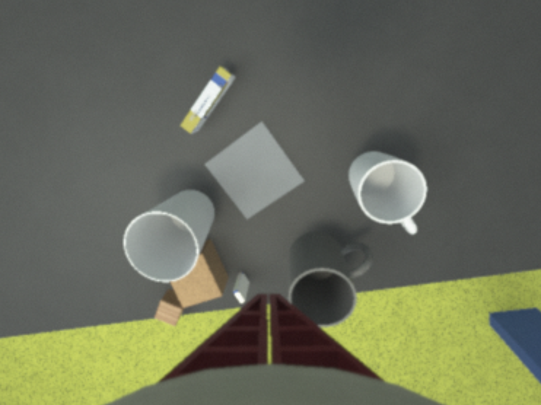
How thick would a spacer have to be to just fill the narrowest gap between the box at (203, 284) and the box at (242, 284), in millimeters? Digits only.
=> 18
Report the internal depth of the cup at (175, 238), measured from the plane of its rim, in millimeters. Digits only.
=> 121
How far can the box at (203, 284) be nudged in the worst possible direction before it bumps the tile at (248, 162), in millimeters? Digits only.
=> 66
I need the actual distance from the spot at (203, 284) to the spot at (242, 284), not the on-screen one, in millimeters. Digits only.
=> 59
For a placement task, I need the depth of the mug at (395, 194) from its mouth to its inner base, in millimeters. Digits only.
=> 92
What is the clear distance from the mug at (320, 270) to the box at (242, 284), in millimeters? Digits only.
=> 71
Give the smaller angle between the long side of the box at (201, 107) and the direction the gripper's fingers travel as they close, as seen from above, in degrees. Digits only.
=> 51
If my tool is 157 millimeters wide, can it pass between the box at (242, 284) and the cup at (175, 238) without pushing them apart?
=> no
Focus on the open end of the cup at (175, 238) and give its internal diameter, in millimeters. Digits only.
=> 84
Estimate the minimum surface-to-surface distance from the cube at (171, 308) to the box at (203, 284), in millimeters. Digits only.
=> 17
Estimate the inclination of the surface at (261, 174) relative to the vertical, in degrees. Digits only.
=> 90
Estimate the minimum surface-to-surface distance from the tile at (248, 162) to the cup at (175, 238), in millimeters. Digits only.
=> 28
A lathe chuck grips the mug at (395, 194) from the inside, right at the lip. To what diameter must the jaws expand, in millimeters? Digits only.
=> 68
